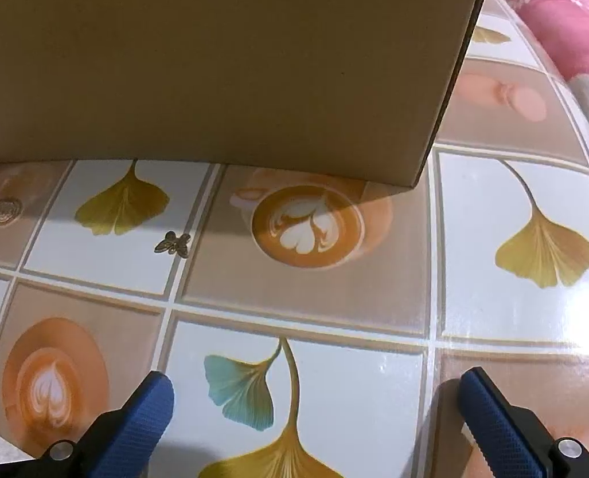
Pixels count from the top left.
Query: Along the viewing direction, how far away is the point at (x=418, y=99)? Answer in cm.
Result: 10.6
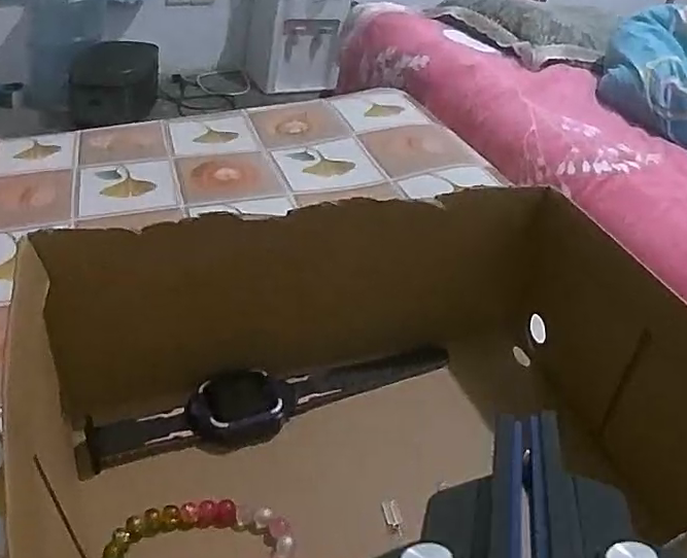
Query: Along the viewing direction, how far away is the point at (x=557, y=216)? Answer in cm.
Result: 36.1
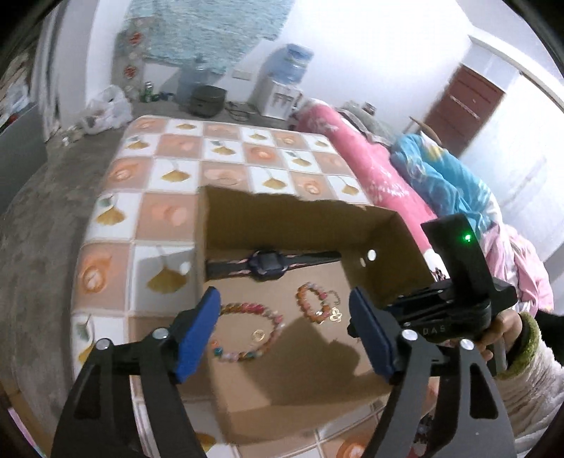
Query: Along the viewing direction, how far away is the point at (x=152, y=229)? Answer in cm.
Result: 26.9
